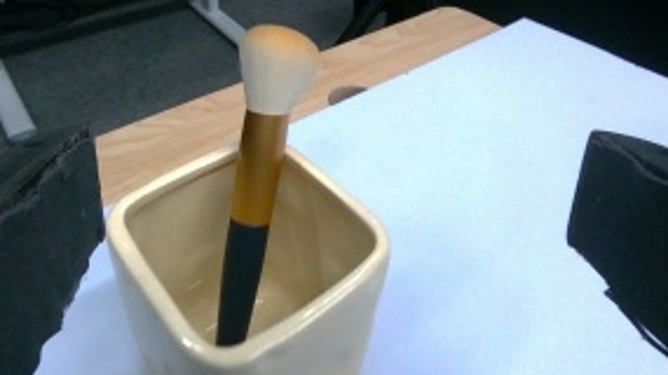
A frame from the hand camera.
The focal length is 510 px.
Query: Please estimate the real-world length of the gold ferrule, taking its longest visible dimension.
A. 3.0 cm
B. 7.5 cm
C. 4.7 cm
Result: C. 4.7 cm
